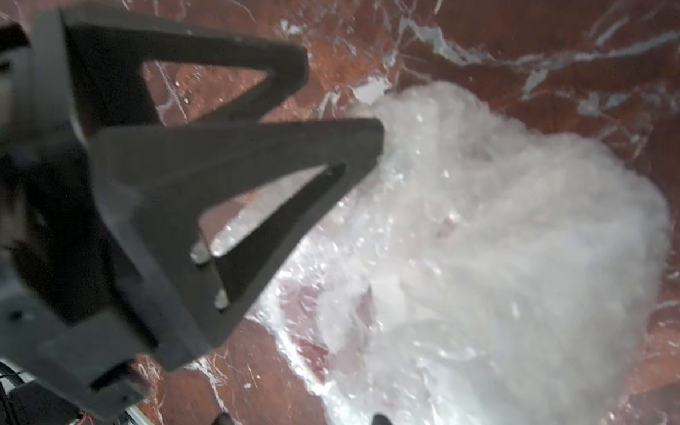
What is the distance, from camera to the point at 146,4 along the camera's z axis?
28.8 centimetres

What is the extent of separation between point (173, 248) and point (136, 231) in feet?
0.035

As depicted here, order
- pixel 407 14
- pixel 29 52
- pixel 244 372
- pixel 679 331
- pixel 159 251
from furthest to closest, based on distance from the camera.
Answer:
pixel 244 372
pixel 407 14
pixel 679 331
pixel 29 52
pixel 159 251

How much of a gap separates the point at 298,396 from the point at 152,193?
238 mm

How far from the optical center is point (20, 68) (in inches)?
3.57

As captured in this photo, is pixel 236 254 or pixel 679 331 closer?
pixel 236 254

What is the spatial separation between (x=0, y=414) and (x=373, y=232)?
0.465 m

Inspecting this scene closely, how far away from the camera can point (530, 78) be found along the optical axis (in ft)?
0.582

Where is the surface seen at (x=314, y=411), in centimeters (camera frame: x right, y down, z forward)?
(-1.9, 12.7, 26.5)

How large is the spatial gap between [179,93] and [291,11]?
11.4 cm

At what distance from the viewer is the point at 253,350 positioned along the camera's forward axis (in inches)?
11.25

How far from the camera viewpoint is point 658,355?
0.172 metres

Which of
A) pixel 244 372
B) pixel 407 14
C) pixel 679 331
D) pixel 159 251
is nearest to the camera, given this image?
pixel 159 251

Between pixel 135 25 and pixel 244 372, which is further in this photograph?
pixel 244 372

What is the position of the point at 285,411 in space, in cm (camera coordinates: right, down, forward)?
(-4.1, 13.5, 27.9)

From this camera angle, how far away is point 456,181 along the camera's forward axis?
0.116m

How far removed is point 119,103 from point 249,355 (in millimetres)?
214

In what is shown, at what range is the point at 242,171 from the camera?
0.085m

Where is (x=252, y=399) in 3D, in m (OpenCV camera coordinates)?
(-0.070, 0.136, 0.294)

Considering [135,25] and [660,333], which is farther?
[660,333]

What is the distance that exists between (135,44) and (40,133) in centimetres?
5.2

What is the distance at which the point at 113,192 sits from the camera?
65mm

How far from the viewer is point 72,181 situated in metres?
0.080
